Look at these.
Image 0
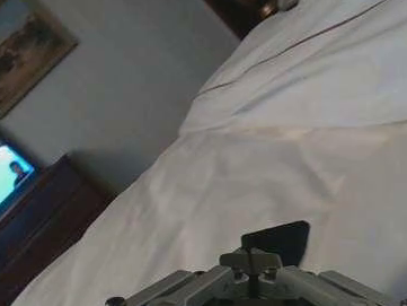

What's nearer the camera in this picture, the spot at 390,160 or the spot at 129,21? the spot at 390,160
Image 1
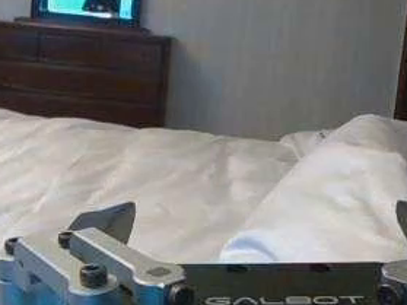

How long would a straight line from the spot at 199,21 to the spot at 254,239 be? 3.22 m
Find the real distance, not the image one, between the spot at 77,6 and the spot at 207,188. 2.64 m
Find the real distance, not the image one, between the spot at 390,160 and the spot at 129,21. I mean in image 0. 3.16 m
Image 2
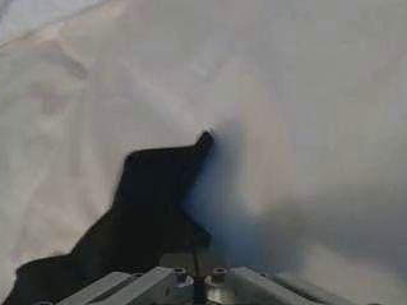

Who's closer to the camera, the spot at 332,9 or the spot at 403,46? the spot at 403,46
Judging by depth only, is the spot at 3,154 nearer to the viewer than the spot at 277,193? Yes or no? no
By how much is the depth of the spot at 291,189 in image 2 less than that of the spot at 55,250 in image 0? 2.57 m
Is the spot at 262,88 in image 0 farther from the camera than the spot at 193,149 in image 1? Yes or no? no
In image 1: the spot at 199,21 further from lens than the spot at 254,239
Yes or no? yes
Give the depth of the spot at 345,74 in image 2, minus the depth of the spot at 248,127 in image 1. -3.55 m
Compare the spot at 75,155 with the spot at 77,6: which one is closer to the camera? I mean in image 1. the spot at 75,155
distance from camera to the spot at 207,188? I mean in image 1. 1.26 m
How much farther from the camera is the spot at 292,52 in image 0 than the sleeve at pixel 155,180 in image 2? 0.37 m
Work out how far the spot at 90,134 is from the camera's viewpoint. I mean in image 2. 0.38 m
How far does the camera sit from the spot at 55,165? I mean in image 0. 2.80 m
